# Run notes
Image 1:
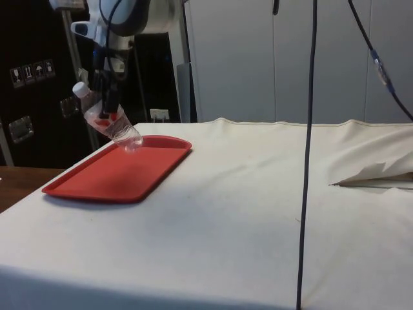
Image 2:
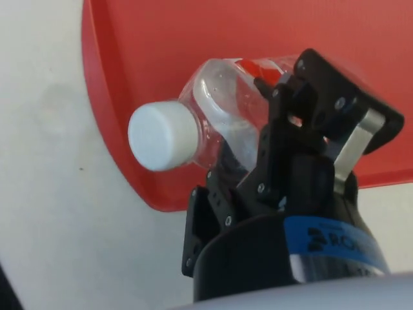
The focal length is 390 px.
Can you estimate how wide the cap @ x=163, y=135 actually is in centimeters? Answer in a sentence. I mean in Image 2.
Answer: For the cap @ x=163, y=135, the width is 4.4 cm.
